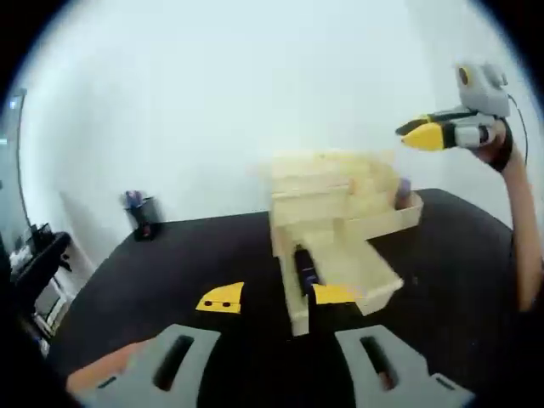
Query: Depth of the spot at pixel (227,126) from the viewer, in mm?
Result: 419 millimetres
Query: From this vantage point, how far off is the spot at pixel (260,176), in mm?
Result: 475 millimetres
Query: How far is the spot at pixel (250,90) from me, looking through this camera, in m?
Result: 0.390 metres
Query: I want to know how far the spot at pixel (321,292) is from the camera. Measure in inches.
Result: 3.5 inches
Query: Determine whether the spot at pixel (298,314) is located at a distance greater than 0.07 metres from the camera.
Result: Yep
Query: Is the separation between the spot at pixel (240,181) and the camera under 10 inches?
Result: Nope
